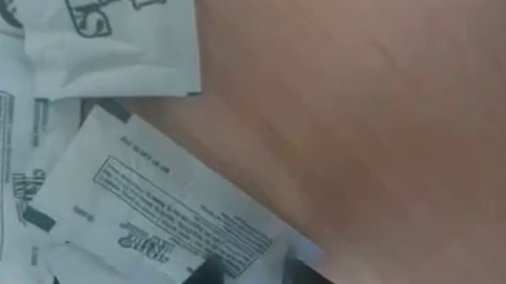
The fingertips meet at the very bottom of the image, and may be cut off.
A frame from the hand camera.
* **viewer distance to the pale sachet at pixel [106, 12]:** 9 centimetres
* **shift to point the gripper at the pale sachet at pixel [106, 12]:** left by 3 centimetres; up by 6 centimetres
